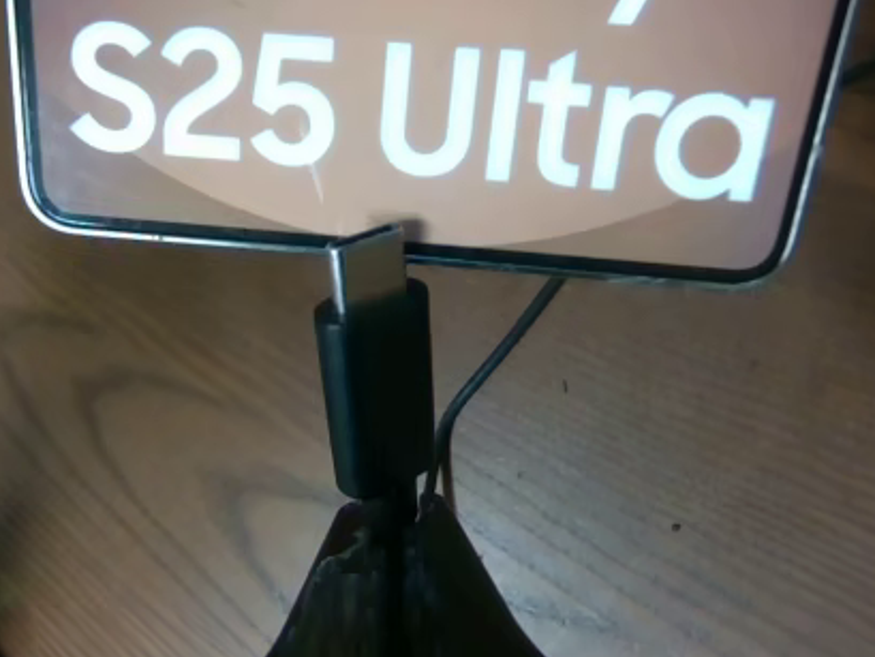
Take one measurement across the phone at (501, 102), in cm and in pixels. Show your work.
Actual size: about 7.6 cm
Opposite edges: (16, 102), (831, 102)
Size in the image = 831 - 16 = 815 px
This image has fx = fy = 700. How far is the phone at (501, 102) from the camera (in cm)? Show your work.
Distance from the camera = focal length * actual size / size in the image = 700 * 7.6 / 815 = 6.5 cm
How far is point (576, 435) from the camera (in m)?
0.271
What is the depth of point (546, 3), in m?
0.061
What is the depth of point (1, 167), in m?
0.453
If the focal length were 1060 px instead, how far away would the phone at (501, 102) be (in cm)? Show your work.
Distance from the camera = focal length * actual size / size in the image = 1060 * 7.6 / 815 = 9.9 cm
